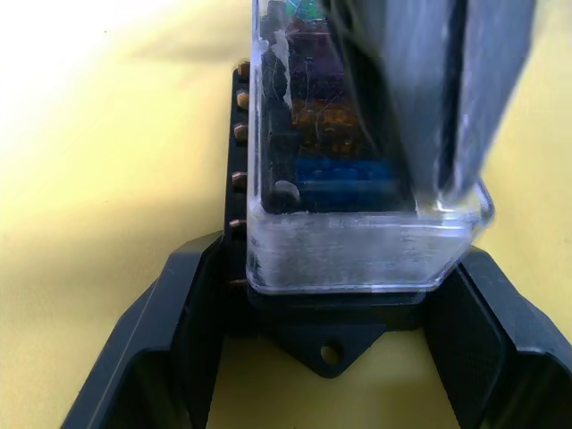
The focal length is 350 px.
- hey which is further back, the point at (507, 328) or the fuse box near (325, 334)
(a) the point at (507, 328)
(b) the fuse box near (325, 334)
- b
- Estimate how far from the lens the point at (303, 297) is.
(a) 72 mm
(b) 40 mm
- a
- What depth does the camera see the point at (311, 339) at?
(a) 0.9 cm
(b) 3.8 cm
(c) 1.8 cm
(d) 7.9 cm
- d
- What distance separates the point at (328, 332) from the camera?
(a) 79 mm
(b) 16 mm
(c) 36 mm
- a
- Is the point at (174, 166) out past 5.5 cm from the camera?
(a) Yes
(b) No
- a
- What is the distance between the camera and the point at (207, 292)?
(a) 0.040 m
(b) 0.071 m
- b
